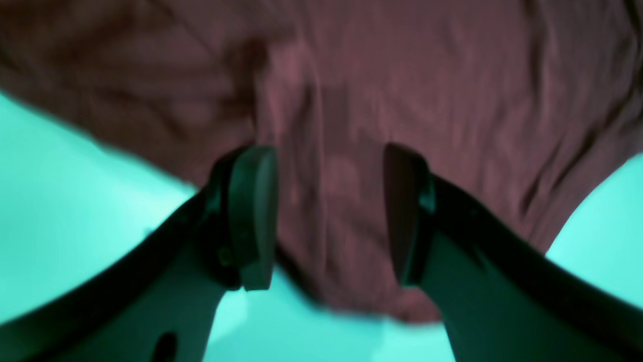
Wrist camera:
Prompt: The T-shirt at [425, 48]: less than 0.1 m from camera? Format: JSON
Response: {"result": false}

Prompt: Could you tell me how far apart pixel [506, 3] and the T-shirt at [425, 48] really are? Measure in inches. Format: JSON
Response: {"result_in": 3.0}

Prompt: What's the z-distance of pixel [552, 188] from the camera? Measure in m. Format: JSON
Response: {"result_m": 0.254}

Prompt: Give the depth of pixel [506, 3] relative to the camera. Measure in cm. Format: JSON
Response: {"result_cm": 23.2}

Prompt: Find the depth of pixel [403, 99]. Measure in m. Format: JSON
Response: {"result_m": 0.213}

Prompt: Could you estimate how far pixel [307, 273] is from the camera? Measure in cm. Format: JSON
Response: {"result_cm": 20.5}

